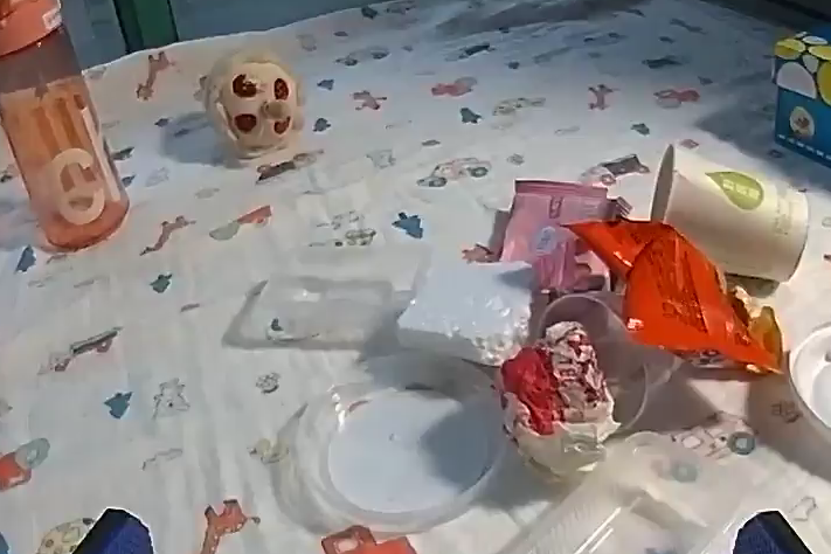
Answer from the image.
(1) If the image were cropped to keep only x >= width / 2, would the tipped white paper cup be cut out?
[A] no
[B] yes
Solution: [A] no
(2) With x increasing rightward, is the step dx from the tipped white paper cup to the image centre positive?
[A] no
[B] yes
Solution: [A] no
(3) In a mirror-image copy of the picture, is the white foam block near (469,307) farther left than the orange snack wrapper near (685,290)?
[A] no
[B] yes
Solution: [A] no
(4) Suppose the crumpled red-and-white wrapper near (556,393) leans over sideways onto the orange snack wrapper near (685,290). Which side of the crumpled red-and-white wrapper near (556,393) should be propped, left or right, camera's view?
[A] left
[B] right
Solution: [B] right
